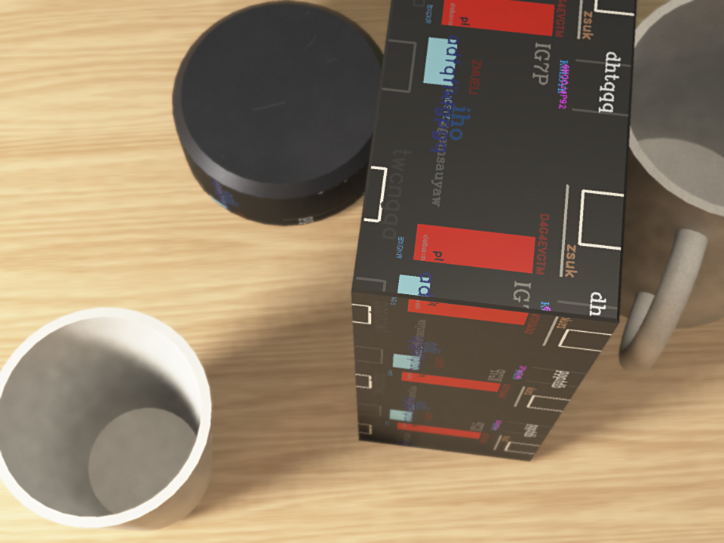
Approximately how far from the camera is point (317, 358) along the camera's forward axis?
0.450 metres

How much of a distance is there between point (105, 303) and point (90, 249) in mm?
24

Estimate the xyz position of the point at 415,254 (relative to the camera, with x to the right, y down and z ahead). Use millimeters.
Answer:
(13, -4, 284)

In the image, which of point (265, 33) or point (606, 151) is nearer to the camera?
point (606, 151)

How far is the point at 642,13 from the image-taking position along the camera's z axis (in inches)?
19.72

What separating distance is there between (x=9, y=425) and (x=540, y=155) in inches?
7.35

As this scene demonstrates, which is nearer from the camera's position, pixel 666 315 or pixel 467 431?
pixel 666 315

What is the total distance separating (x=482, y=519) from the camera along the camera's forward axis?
42.9cm

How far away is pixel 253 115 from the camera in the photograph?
44.7cm

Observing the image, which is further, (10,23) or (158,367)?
(10,23)

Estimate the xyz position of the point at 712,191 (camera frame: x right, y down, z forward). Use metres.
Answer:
(0.138, -0.032, 0.468)

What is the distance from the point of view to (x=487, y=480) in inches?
17.09

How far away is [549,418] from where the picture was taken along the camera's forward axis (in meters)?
0.371

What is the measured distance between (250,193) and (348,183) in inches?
1.47

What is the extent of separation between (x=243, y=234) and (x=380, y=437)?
10.0cm

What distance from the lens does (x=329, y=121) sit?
44.6cm

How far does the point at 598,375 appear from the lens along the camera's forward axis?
1.468 ft
